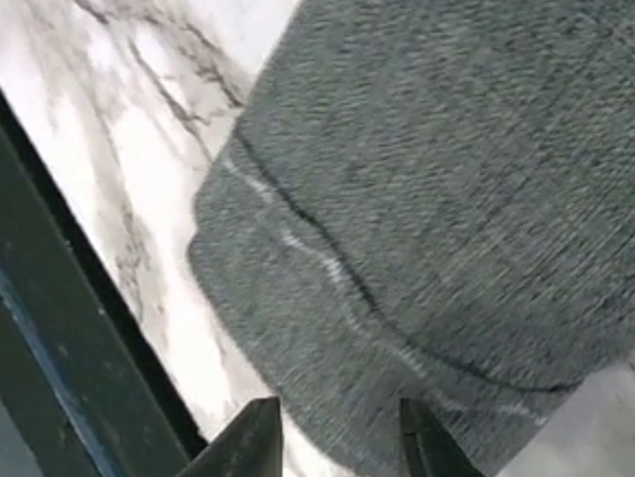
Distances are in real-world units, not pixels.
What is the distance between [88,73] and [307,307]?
0.417 feet

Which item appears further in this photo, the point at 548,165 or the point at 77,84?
the point at 77,84

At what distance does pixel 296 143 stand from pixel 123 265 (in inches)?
5.30

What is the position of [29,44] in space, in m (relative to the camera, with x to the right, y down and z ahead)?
(-0.089, -0.059, 0.277)

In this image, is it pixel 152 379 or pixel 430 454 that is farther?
pixel 152 379

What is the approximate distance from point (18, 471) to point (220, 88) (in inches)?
10.68

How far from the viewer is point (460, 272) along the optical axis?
0.470 ft

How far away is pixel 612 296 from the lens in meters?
0.127

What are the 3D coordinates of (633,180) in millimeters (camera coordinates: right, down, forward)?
(44, -8, 119)

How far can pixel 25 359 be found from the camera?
359 mm

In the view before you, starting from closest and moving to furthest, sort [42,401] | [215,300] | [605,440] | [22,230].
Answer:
[605,440] → [215,300] → [22,230] → [42,401]

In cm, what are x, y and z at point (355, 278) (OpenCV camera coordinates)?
(0.7, 0.8, 15.8)

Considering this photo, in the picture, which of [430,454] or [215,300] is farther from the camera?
[215,300]

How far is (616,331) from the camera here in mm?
130

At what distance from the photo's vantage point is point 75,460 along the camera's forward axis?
1.165ft

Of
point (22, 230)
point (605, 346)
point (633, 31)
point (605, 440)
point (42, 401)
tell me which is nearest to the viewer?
point (633, 31)

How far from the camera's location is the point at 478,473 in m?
0.104

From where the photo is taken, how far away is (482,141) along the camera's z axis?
13.3cm

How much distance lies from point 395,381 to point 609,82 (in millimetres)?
67

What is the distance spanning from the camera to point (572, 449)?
0.170m

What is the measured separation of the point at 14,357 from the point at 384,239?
26.0 cm

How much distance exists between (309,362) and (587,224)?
0.065 m

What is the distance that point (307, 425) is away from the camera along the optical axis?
0.174m
